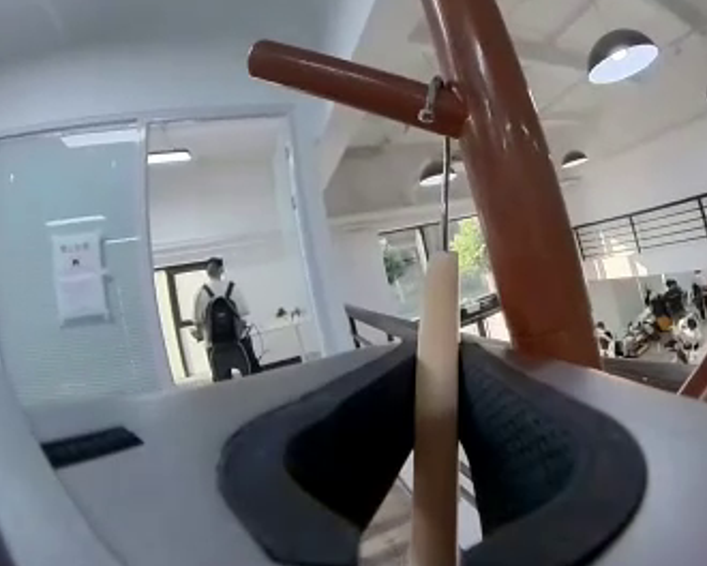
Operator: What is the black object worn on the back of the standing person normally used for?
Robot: It is normally used for carrying personal belongings.
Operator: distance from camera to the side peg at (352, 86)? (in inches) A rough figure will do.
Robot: About 4 inches.
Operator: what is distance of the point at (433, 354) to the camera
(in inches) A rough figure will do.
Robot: About 4 inches.
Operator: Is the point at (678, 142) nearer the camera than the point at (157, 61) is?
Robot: No.
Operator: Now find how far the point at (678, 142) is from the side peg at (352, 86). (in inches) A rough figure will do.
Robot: About 244 inches.
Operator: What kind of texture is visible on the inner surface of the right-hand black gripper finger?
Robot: A grid-like texture
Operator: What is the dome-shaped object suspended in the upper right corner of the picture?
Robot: A pendant lamp
